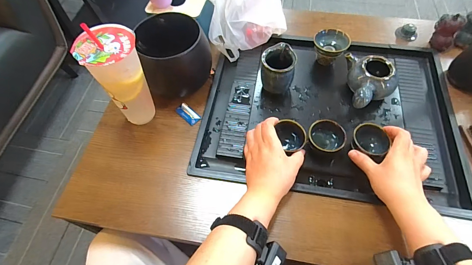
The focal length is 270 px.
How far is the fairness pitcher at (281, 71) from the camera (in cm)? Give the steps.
Edge pixels: (279, 42), (279, 94)
True span ≈ 10.4 cm
Apparent span = 94 − 42 = 52 px
Distance from the camera = focal length × true span / apparent span = 270 × 10.4 / 52 = 54.0 cm
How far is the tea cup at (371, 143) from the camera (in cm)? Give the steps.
Edge pixels: (354, 129), (388, 151)
True span ≈ 7.3 cm
Apparent span = √((388 − 354)² + (151 − 129)²) = 40 px
Distance from the camera = focal length × true span / apparent span = 270 × 7.3 / 40 = 49.3 cm
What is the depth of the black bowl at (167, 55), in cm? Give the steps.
Edge pixels: (172, 12), (172, 98)
True span ≈ 17.2 cm
Apparent span = 98 − 12 = 86 px
Distance from the camera = focal length × true span / apparent span = 270 × 17.2 / 86 = 54.0 cm
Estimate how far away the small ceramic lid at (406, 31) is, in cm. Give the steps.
Edge pixels: (394, 33), (417, 33)
True span ≈ 5.4 cm
Apparent span = 417 − 394 = 23 px
Distance from the camera = focal length × true span / apparent span = 270 × 5.4 / 23 = 63.4 cm
